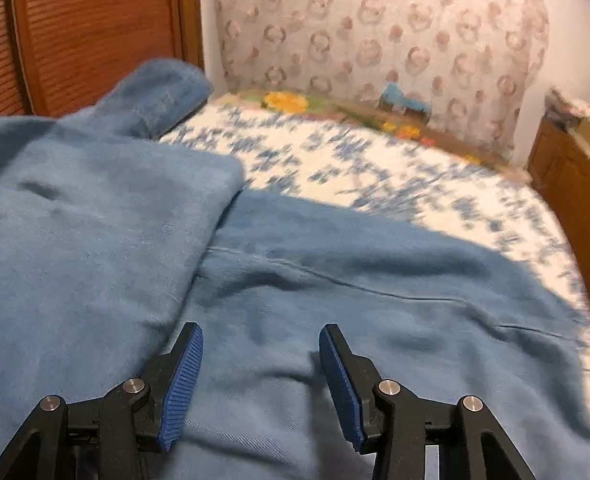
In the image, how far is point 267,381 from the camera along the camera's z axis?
113 mm

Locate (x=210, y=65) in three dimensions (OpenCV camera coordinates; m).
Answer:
(-0.618, -1.382, 1.951)

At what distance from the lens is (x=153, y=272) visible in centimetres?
13.3

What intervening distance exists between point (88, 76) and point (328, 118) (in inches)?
36.41

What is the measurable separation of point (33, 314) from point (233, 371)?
0.366 ft

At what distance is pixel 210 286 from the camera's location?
14.3 centimetres

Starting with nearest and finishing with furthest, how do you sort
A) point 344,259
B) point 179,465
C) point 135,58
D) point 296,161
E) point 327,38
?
1. point 179,465
2. point 344,259
3. point 296,161
4. point 135,58
5. point 327,38

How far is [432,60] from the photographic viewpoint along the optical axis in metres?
1.484

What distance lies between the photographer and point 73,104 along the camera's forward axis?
2.153ft

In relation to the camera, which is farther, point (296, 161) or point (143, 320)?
point (296, 161)

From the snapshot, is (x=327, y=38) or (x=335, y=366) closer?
(x=335, y=366)

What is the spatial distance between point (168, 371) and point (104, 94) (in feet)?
3.489

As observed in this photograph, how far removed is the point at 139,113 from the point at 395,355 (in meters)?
0.331

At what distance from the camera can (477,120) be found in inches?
62.36

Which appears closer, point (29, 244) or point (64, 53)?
point (29, 244)

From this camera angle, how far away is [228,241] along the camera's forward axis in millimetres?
161

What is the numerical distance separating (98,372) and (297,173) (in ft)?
0.706

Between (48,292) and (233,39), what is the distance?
7.442 ft

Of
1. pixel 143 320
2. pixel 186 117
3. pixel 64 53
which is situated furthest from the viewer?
pixel 64 53

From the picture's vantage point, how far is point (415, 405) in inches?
2.66

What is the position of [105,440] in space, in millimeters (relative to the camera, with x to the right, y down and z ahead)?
(-44, 48, 47)

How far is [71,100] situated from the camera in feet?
2.112

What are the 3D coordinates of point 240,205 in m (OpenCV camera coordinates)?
(-0.036, -0.023, 0.191)
